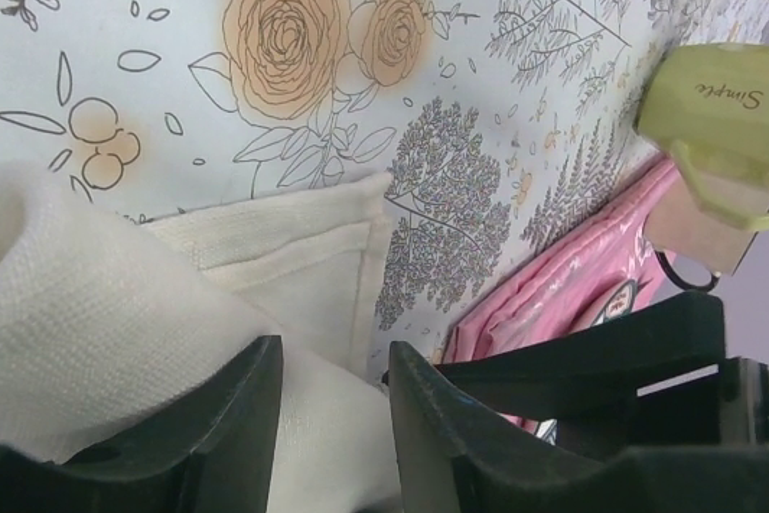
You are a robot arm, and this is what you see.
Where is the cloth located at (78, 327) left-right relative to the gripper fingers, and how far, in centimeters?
Left: 4.3 cm
